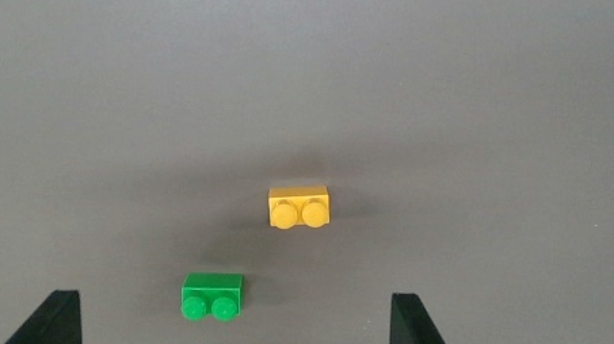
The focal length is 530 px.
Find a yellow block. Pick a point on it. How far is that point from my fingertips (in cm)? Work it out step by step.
Where the fingertips would meet: pixel (238, 304), depth ≈ 16.4 cm
Yellow block: pixel (304, 205), depth ≈ 55.7 cm
Ahead = object depth − fingertip depth = 55.7 − 16.4 = 39.3 cm
Right of the fingertips ≈ 4.5 cm
Down from the fingertips ≈ 4.3 cm
Total distance = √(ahead² + right² + down²) = √(39.3² + 4.5² + 4.3²) = 39.8 cm
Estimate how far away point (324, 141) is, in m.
0.575
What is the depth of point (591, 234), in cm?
58.8
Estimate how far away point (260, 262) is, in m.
0.597
